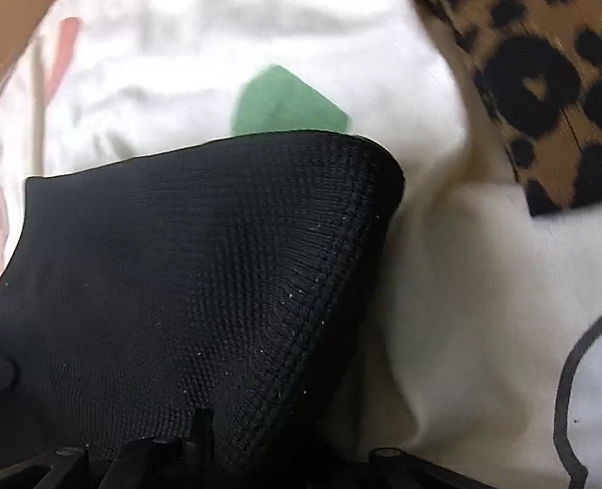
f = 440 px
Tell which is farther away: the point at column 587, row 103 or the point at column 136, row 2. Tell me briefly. The point at column 136, row 2 lies farther out.
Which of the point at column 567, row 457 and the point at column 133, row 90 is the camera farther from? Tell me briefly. That would be the point at column 133, row 90.
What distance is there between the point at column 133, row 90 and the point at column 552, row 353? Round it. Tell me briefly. Around 9 in, point to point.
